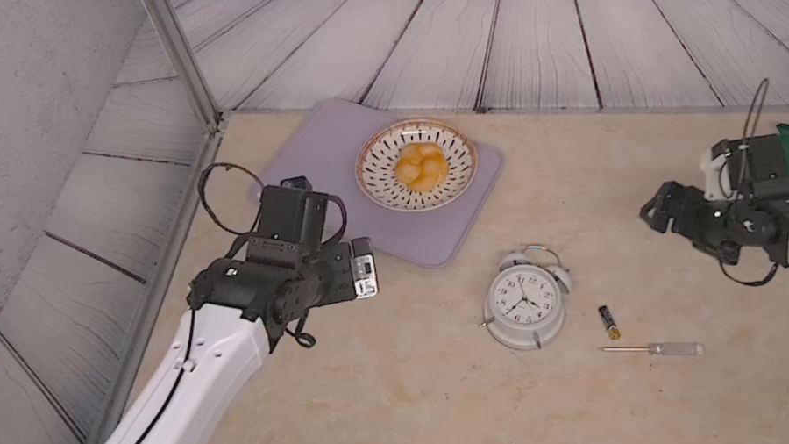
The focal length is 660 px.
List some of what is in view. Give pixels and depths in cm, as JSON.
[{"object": "yellow fruit in bowl", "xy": [423, 167], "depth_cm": 110.6}]
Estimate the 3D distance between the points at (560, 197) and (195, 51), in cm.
68.7
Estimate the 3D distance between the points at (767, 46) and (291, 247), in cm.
91.3
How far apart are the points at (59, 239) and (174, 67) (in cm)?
40.7
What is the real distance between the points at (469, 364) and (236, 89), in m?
0.683
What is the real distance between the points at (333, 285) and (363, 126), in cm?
52.8
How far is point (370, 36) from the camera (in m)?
1.141
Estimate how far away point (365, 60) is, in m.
1.189
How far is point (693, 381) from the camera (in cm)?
90.1
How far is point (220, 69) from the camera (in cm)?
119.8
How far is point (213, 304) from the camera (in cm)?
54.0
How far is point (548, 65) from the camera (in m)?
1.188
